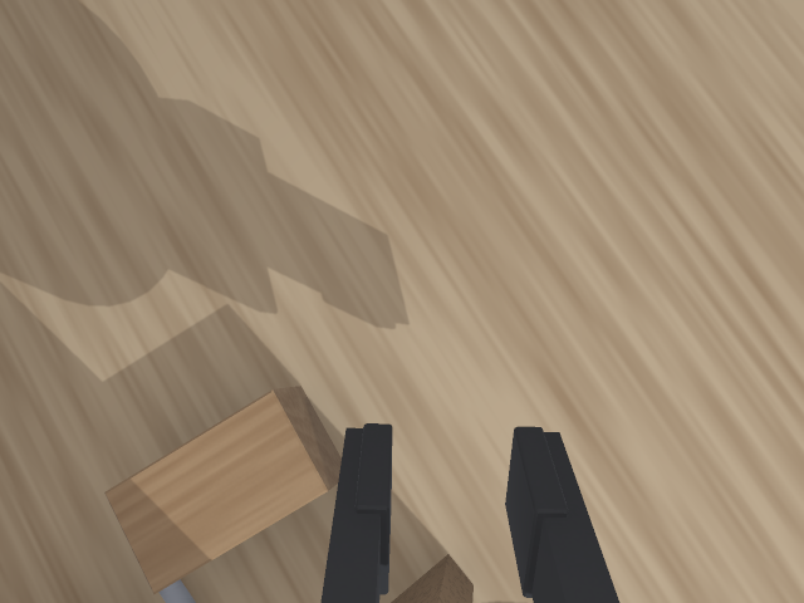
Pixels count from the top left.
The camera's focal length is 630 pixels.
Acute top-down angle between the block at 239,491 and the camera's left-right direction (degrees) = 31 deg
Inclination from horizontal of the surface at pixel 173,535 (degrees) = 0 deg
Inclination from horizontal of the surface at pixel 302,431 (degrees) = 89 deg
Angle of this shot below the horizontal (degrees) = 80 deg
